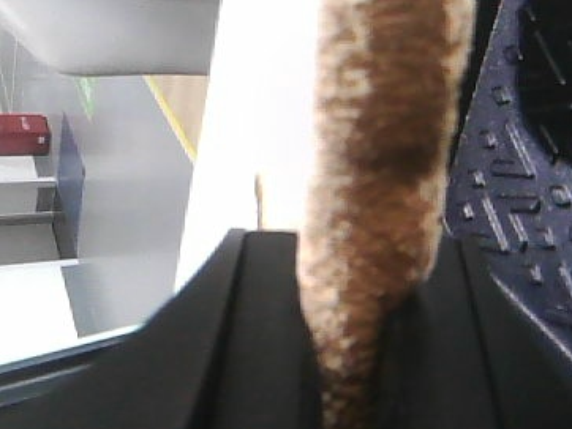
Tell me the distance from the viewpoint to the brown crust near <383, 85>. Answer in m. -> 0.075
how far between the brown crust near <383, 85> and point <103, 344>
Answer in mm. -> 185
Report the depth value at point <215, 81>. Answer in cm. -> 59.5
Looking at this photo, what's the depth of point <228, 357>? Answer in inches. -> 3.5
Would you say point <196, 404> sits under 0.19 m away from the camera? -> Yep.
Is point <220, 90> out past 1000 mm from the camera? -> Nope.
